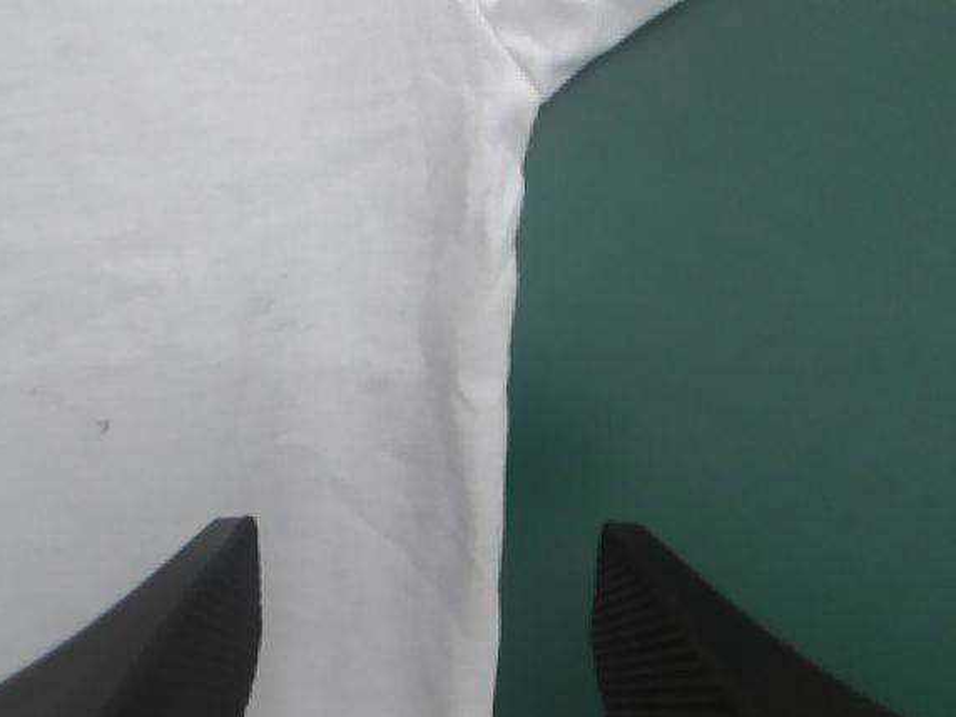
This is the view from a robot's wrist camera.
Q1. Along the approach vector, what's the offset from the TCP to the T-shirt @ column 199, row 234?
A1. about 7.0 centimeters

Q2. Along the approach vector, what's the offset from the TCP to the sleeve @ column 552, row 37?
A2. about 8.4 centimeters

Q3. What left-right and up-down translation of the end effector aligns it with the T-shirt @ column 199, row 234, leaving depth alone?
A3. 4.8 centimeters left, 3.7 centimeters up

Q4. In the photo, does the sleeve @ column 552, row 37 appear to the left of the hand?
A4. nope

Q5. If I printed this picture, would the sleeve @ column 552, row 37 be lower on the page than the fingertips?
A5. nope

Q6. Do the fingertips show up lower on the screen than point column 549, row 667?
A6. nope

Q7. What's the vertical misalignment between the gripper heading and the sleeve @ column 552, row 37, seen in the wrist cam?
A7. 7.5 centimeters up

